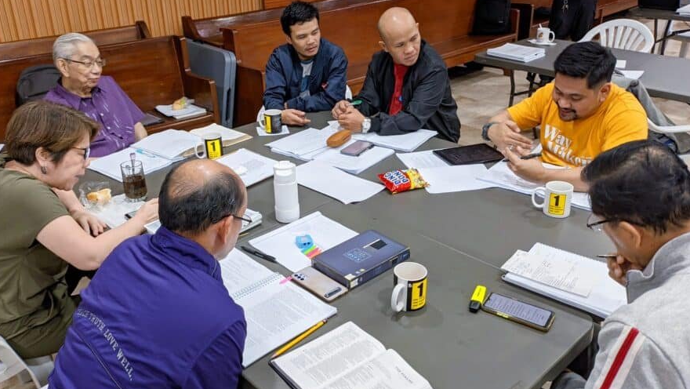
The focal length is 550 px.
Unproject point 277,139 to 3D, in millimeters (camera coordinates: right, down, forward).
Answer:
(-324, -266, 2671)

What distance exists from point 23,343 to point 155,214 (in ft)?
1.80

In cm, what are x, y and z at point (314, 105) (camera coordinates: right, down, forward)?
(-17, -49, 308)

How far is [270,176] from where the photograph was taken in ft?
7.39

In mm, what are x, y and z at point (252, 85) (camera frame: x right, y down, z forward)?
(-662, -784, 3973)

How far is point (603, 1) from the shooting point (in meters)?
8.20

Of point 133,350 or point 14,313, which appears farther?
point 14,313

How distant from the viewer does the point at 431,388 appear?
115cm

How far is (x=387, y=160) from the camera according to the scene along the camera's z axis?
7.82 ft

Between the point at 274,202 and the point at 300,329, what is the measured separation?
76 centimetres

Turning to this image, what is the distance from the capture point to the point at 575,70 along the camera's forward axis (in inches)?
80.7

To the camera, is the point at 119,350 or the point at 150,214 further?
the point at 150,214

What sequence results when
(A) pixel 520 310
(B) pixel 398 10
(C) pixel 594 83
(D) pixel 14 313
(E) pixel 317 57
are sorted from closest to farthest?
1. (A) pixel 520 310
2. (D) pixel 14 313
3. (C) pixel 594 83
4. (B) pixel 398 10
5. (E) pixel 317 57

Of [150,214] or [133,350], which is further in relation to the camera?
[150,214]

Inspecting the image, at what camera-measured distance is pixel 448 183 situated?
212cm

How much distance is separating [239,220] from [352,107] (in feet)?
4.75

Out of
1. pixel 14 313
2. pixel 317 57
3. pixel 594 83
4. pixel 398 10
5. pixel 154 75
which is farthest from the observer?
pixel 154 75

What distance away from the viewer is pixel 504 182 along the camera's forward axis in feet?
6.91

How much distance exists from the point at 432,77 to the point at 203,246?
1.83 m

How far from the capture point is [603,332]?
3.45ft

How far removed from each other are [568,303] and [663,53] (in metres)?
6.46

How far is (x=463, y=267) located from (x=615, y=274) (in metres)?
0.42

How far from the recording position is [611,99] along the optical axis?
7.09ft
